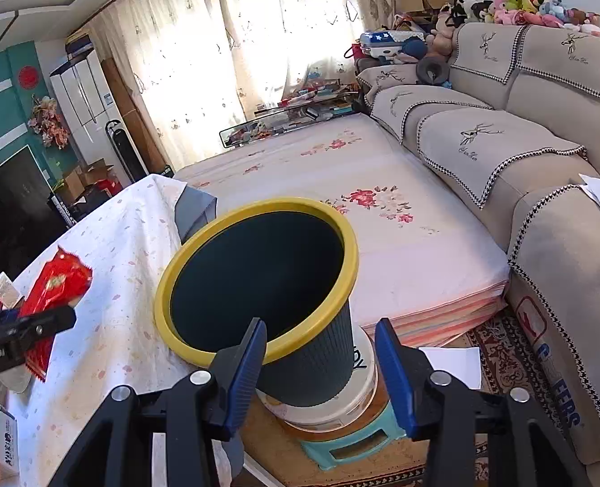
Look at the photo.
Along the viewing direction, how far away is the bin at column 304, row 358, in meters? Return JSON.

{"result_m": 0.25}

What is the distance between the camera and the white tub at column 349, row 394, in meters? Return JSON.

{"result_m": 0.38}

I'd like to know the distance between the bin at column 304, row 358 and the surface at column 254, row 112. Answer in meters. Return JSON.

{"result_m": 2.74}

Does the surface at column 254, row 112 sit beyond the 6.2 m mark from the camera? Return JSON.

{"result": false}

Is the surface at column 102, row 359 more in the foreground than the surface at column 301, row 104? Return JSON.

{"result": true}

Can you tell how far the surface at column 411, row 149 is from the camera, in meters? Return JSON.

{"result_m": 1.34}

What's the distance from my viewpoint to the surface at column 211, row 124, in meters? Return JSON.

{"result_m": 2.55}

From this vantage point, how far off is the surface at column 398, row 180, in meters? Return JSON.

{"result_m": 1.21}

